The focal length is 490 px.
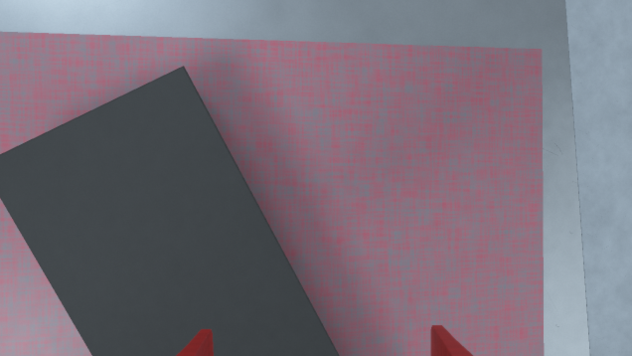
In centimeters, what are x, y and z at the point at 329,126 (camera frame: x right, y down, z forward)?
(0.8, -3.1, 29.9)

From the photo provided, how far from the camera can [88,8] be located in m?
0.28

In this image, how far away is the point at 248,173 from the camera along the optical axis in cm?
29.2

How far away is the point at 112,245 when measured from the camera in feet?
0.75

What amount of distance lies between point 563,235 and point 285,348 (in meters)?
0.20

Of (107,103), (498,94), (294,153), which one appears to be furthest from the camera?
(498,94)

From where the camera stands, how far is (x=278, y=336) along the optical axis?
0.24 meters

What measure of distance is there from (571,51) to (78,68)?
105.2 cm

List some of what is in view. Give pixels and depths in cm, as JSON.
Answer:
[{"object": "box", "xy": [156, 232], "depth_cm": 23.2}]

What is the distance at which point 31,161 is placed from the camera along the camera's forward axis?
22.4 centimetres

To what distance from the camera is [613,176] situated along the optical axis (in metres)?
1.07

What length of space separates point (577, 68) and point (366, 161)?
37.24 inches

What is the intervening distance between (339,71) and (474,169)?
107 millimetres

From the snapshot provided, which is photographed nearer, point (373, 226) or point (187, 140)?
point (187, 140)

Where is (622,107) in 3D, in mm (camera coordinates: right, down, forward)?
(669, -153, 1069)

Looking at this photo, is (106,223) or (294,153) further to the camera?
(294,153)

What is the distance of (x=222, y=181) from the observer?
0.24 meters

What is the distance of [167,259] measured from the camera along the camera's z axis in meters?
0.23
